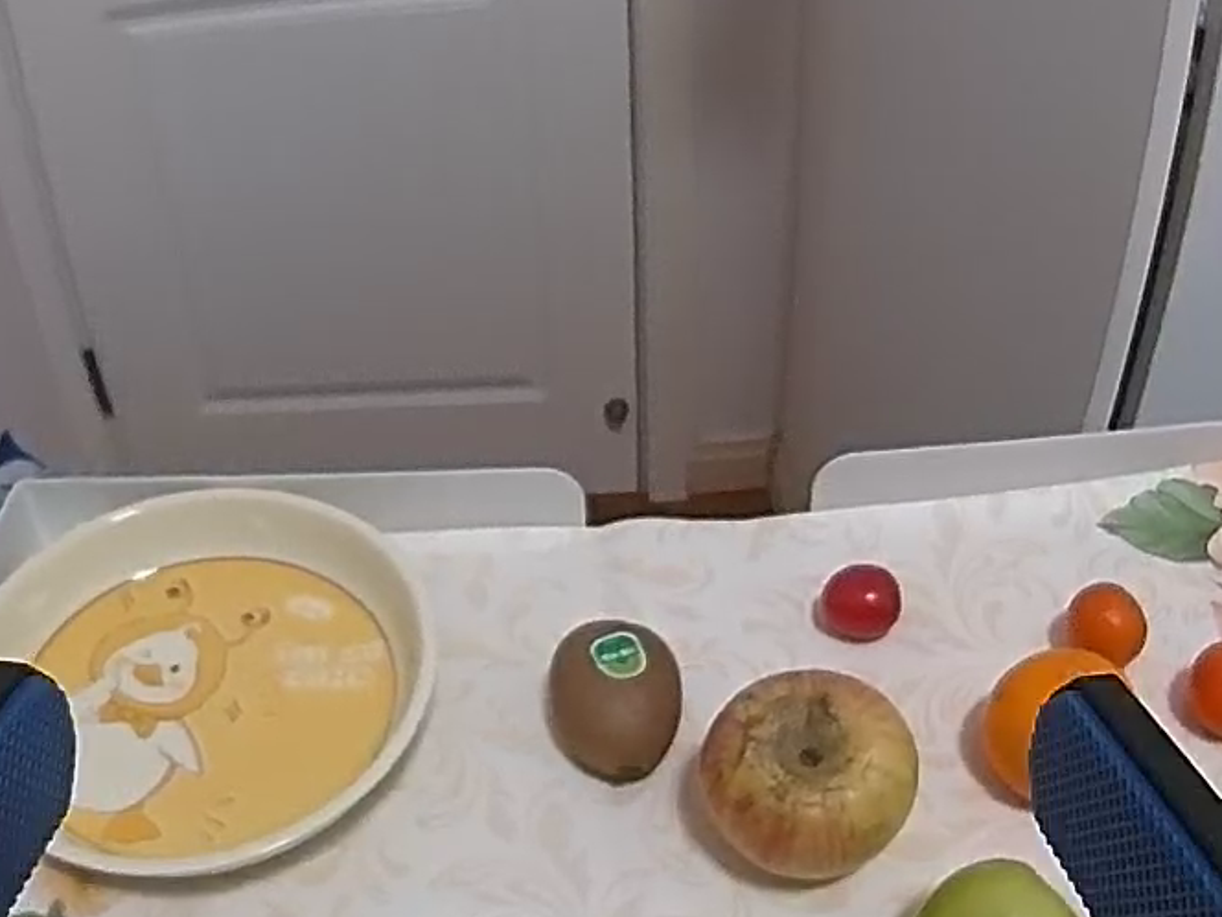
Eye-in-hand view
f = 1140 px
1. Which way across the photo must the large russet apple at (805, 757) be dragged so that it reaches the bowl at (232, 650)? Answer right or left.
Left.
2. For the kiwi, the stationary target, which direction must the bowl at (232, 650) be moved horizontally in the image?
Right.
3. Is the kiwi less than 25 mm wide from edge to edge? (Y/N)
N.
